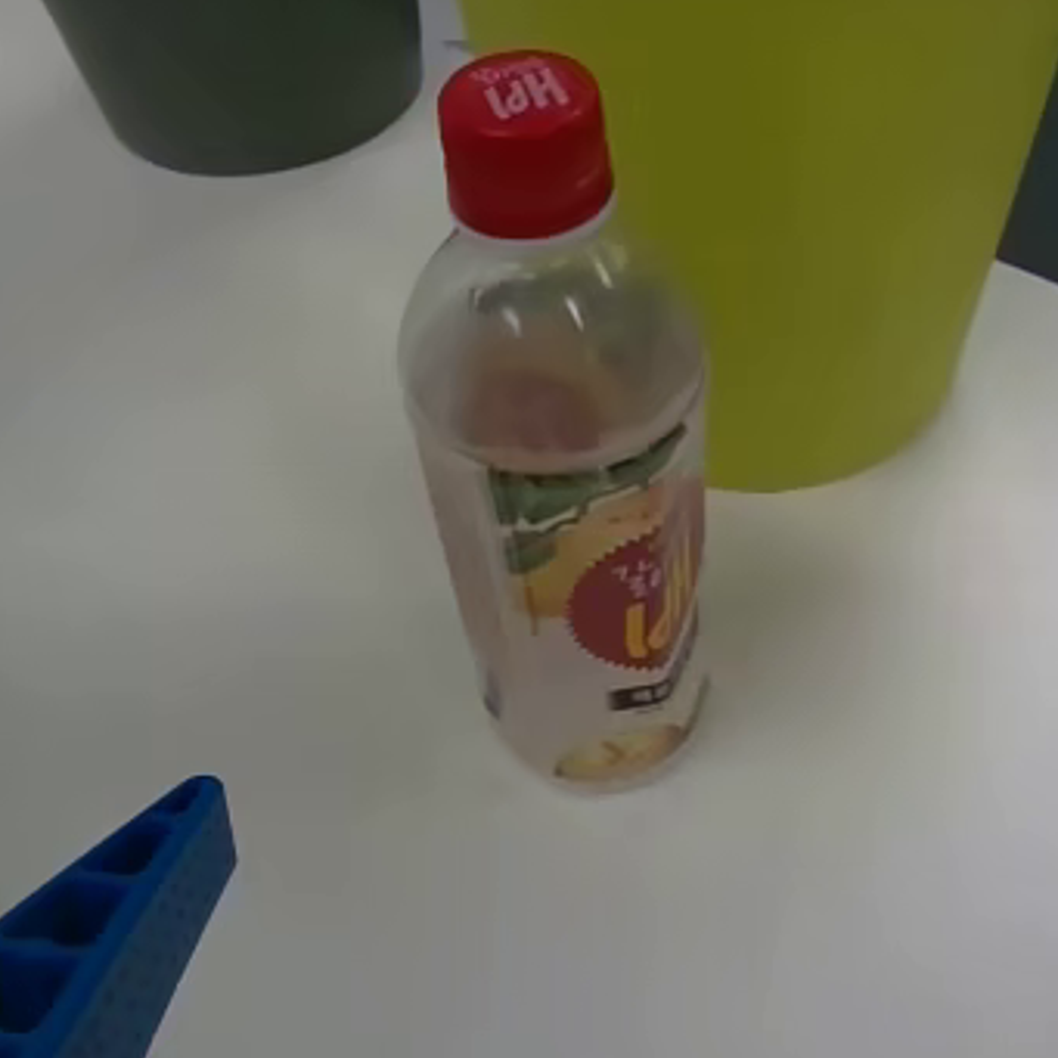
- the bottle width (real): 6 centimetres
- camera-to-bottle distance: 25 centimetres
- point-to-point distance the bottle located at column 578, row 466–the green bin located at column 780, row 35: 11 centimetres
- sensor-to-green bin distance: 29 centimetres
